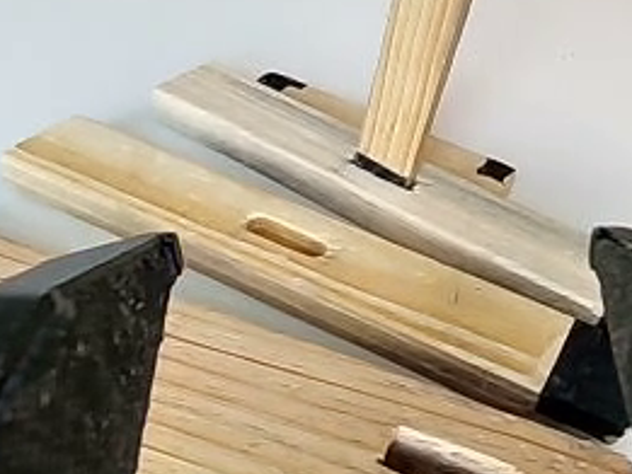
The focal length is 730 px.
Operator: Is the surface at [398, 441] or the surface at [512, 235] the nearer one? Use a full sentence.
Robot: Between the surface at [398, 441] and the surface at [512, 235], the one closer to the camera is the surface at [398, 441].
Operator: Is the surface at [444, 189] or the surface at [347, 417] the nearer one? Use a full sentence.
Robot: Between the surface at [444, 189] and the surface at [347, 417], the one closer to the camera is the surface at [347, 417].
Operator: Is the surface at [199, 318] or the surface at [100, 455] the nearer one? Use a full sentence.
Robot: Between the surface at [199, 318] and the surface at [100, 455], the one closer to the camera is the surface at [100, 455].
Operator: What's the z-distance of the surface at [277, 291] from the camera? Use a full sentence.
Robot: The estimated depth of the surface at [277, 291] from the camera is 9.4 inches.
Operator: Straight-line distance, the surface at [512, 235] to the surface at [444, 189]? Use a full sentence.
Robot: The surface at [512, 235] and the surface at [444, 189] are 1.3 inches apart.
